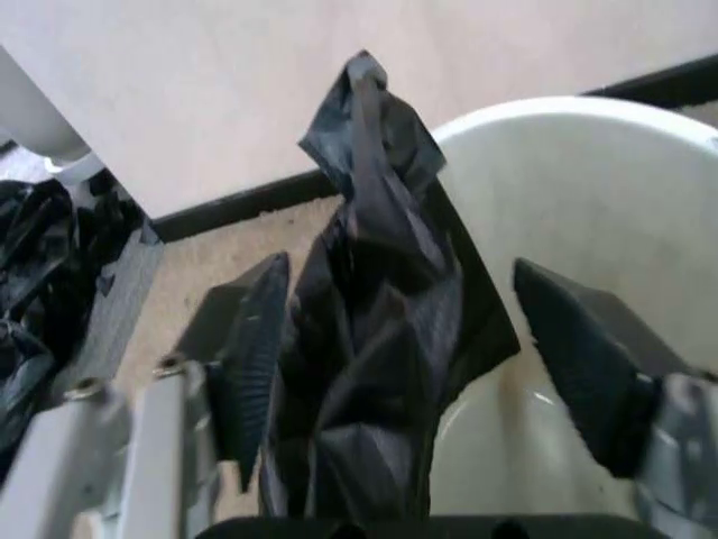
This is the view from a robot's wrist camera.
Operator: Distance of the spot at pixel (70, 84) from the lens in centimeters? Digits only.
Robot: 60.1
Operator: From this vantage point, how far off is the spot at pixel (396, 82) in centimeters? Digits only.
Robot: 52.8
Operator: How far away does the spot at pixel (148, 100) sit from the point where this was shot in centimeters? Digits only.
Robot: 60.1
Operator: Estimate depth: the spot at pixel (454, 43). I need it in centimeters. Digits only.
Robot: 48.3
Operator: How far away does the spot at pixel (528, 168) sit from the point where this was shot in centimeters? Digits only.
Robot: 24.9
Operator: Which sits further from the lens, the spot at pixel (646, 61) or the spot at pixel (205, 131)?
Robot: spot at pixel (205, 131)
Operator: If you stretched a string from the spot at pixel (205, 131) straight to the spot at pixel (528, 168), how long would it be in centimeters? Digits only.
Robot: 55.0
